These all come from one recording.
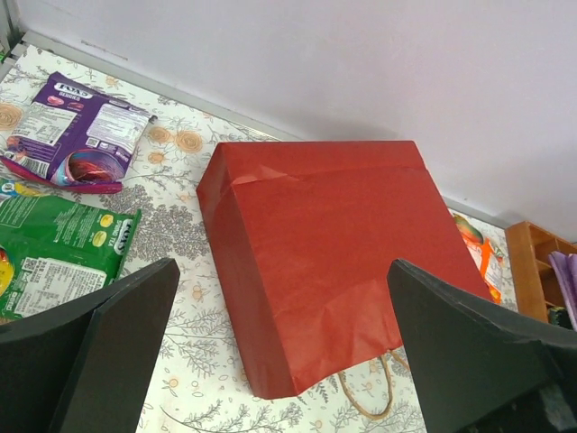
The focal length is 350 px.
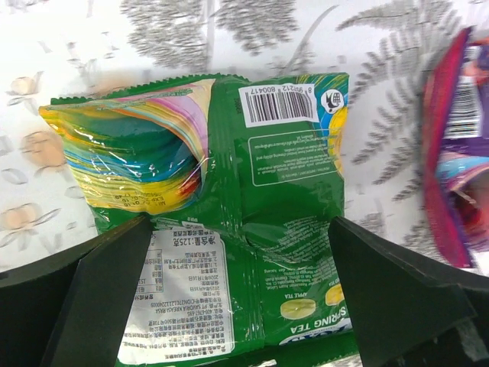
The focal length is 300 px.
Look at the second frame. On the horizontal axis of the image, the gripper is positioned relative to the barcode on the left.
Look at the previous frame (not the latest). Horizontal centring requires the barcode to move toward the right.
